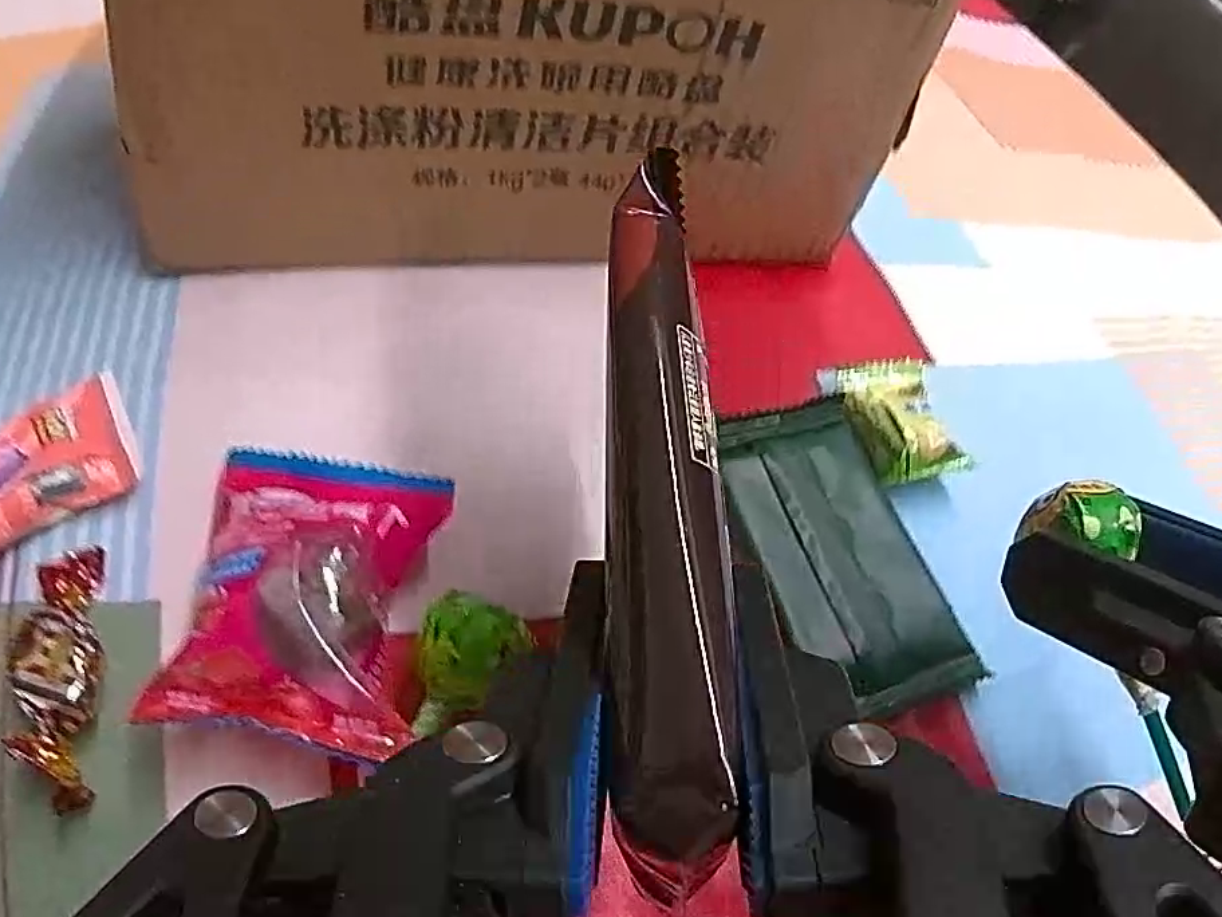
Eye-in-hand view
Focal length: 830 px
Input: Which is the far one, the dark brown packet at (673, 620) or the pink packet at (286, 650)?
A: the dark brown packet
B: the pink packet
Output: B: the pink packet
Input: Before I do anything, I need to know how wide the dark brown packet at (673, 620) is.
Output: 1.5 centimetres.
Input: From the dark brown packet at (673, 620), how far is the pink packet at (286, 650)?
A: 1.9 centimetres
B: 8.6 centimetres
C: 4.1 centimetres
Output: B: 8.6 centimetres
